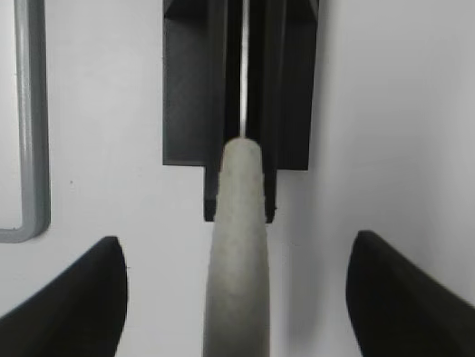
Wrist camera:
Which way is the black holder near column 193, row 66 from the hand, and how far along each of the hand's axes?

0.8 inches left / 1.2 inches up / 5.1 inches forward

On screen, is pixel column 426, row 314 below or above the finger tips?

below

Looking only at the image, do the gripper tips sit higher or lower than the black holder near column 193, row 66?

lower

